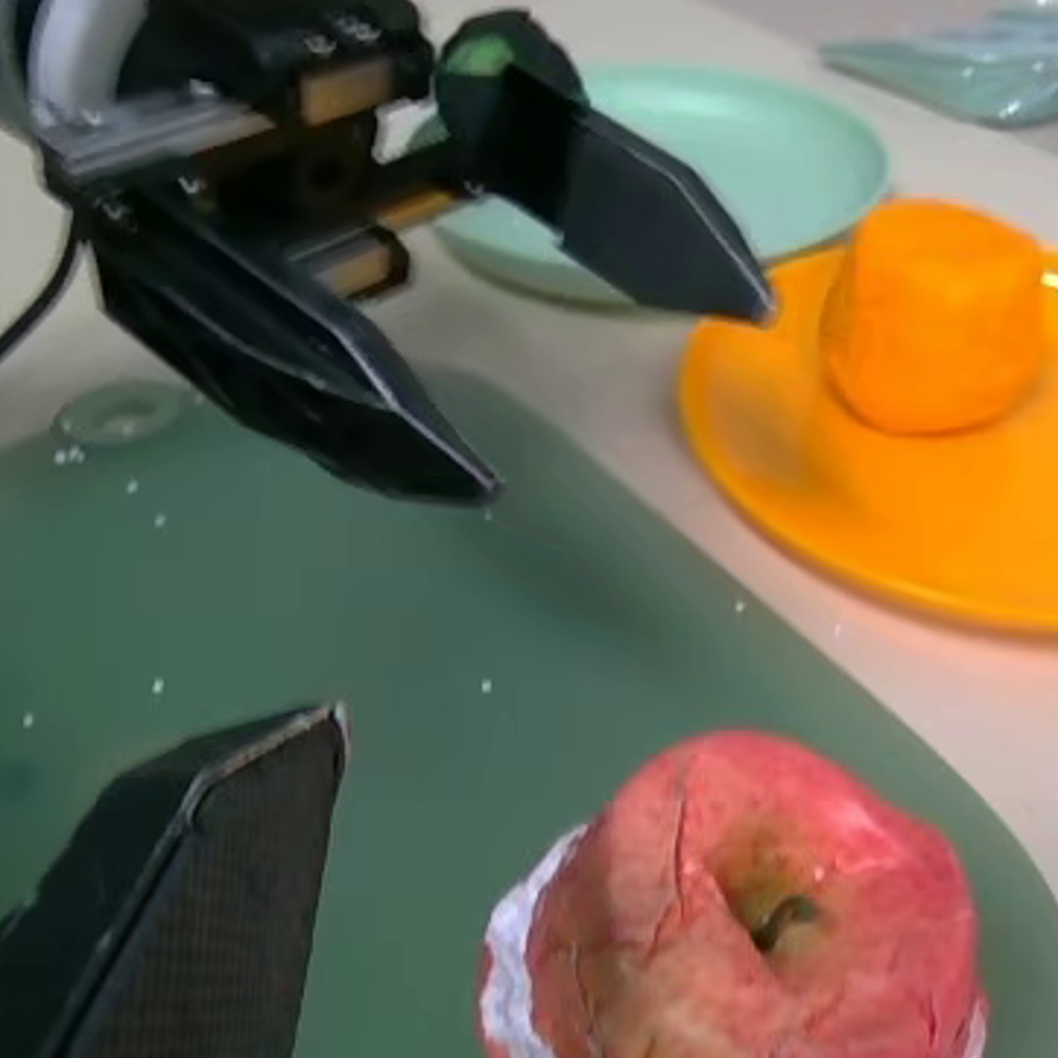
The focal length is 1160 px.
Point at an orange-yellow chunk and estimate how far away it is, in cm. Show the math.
Position in the image: (936, 311)
Opposite edges: (932, 200), (932, 434)
Size in pixels = 434 - 200 = 234 px
True size ~ 7.3 cm
Depth = focal length * true size / size in pixels = 1160 * 7.3 / 234 = 36.2 cm
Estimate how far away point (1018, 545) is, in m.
0.320
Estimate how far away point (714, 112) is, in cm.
51.6
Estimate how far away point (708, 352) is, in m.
0.376
